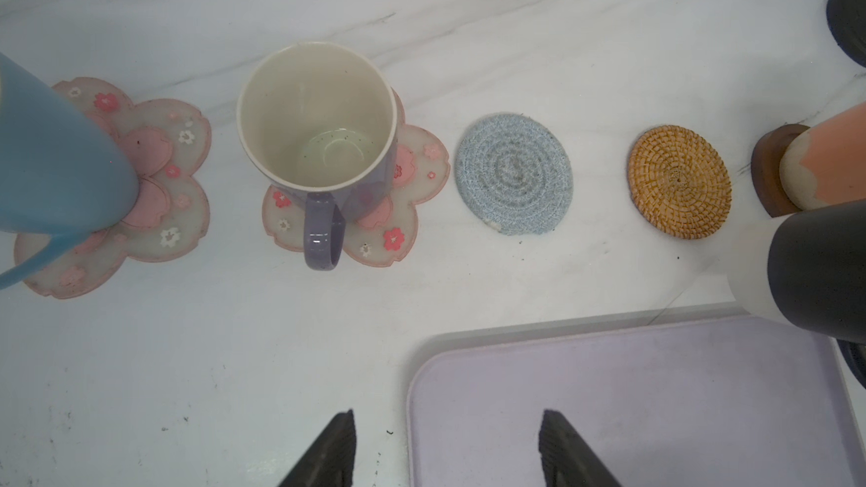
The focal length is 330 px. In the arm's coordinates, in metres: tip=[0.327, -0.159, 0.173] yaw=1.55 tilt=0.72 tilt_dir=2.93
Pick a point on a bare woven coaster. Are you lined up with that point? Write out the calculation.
Bare woven coaster: at (679, 181)
Going straight down, the gripper lands at: (414, 367)
Error right in the picture ≈ 0.249 m
Error up in the picture ≈ 0.154 m
Picture right, in the arm's axes = (cos(yaw), sin(yaw)) = (cos(1.55), sin(1.55)) = (0.021, 1.000)
Picture up, in the arm's axes = (-sin(yaw), cos(yaw)) = (-1.000, 0.021)
Move = error right × picture right + error up × picture up = 0.249 × (0.021, 1.000) + 0.154 × (-1.000, 0.021) = (-0.149, 0.252) m
Goal = tip + move = (0.327, -0.159) + (-0.149, 0.252) = (0.178, 0.093) m
Distance to move = √((-0.149)² + 0.252²) = 0.293 m
Lined up (within 0.02 m)? 0.293 ≥ 0.02, so no
